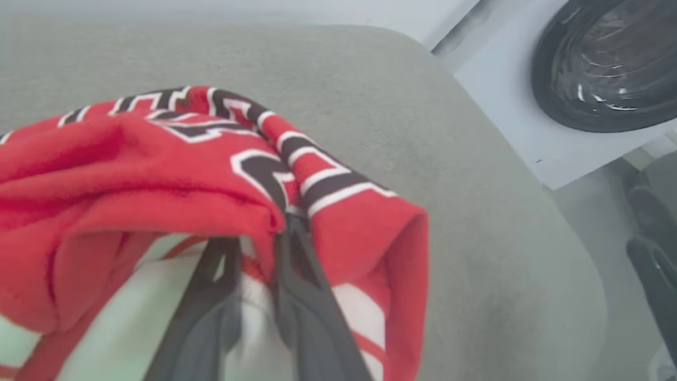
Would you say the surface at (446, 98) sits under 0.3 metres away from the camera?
No
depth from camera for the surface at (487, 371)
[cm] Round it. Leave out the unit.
35
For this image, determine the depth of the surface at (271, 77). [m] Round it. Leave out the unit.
0.39
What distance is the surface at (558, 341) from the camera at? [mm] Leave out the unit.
446
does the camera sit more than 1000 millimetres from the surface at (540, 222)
No
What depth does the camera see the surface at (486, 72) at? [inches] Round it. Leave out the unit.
41
